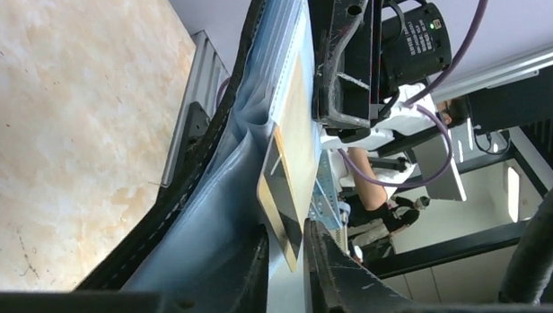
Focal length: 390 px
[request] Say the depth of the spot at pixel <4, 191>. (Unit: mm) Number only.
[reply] 245
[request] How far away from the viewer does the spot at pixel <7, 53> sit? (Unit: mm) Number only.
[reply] 286
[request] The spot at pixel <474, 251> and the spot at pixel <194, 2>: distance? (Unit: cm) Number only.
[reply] 433.5
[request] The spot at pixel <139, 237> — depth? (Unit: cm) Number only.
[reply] 9.2
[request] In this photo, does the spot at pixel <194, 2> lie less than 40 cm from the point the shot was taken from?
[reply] No
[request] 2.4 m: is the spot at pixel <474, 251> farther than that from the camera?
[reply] Yes
